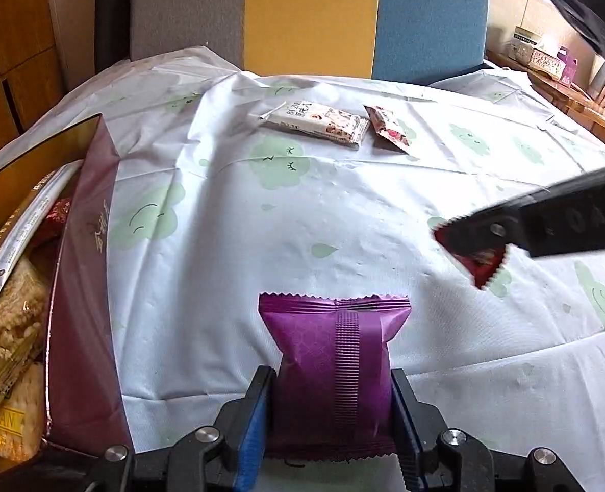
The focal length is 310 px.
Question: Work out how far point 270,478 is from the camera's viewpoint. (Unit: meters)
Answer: 0.092

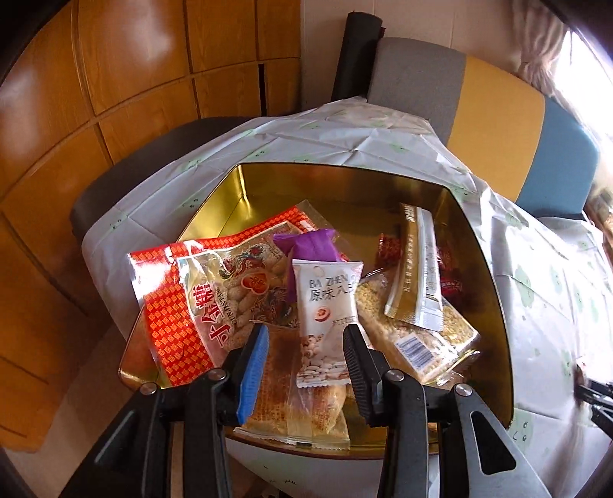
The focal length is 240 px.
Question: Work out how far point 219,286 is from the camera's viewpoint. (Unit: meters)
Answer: 0.206

